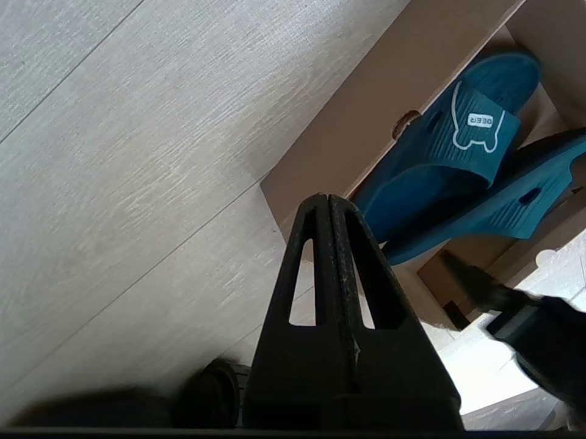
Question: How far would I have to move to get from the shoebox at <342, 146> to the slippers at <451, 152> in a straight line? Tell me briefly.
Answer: The distance is about 11.5 cm.

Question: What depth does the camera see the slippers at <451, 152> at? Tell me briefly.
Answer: That's 39.1 cm.

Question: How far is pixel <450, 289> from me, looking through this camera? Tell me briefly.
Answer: Looks like 51.7 cm.

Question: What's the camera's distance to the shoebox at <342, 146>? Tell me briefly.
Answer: I'd estimate 36.3 cm.

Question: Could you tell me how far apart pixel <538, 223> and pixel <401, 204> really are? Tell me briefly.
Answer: roughly 17.6 cm

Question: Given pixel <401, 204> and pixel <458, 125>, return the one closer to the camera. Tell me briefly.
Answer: Pixel <458, 125> is closest.

